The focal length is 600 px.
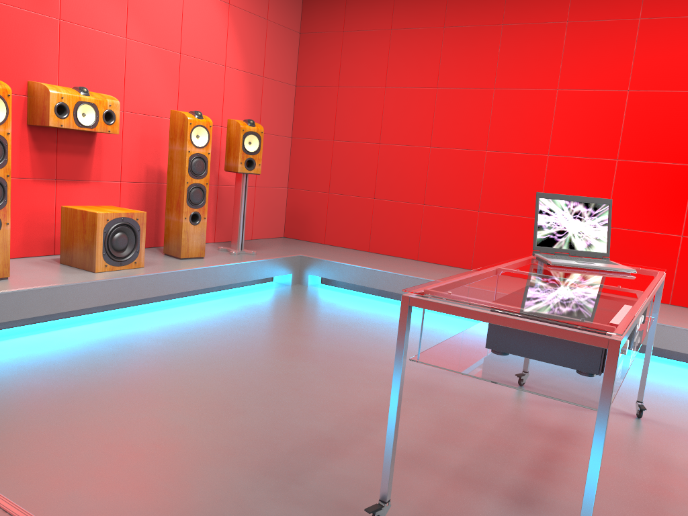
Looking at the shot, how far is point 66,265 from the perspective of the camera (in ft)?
12.0

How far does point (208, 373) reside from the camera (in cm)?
278

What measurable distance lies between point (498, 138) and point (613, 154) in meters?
0.88

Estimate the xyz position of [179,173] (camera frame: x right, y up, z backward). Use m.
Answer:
(-1.15, 0.59, -4.19)

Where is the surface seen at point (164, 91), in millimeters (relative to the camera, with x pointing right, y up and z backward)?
(-1356, 1265, -4513)

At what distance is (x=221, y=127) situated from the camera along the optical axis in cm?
508

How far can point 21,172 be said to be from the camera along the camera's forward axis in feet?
12.1

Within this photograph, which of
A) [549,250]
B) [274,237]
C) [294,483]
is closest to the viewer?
[294,483]

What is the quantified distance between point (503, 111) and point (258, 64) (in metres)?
2.20

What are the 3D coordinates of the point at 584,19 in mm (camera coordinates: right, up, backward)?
(1792, 1782, -4445)

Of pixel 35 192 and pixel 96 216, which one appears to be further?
pixel 35 192

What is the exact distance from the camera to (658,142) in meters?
4.25

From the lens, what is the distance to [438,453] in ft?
7.17

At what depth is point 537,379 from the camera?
5.32 feet

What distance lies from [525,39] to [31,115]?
3.59 m

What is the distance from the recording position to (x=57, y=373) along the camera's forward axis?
2.60m

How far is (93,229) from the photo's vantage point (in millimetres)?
3505

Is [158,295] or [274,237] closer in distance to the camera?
[158,295]

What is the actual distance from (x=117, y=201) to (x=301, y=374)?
7.37ft

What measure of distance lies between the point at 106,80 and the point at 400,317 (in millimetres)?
3331

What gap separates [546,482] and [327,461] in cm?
76

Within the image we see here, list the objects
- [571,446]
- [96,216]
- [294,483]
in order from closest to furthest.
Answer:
[294,483] < [571,446] < [96,216]

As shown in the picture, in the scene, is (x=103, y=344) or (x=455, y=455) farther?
(x=103, y=344)
